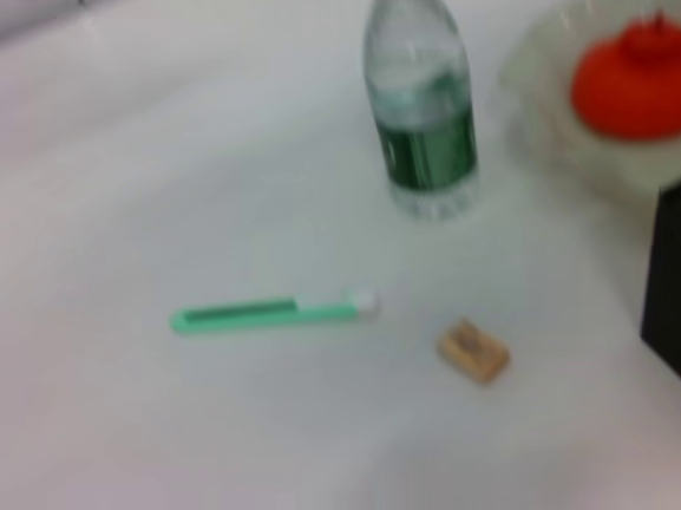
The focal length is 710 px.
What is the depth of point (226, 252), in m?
0.475
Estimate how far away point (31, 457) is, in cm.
39.0
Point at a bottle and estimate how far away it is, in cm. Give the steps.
Position in the image: (421, 109)
Endpoints: (365, 85), (469, 76)
Apparent size = sqrt((469 - 365)**2 + (85 - 76)**2) = 104 px
Real size ~ 5.8 cm
Distance = focal length * real size / apparent size = 710 * 5.8 / 104 = 39.6 cm
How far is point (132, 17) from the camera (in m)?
0.750
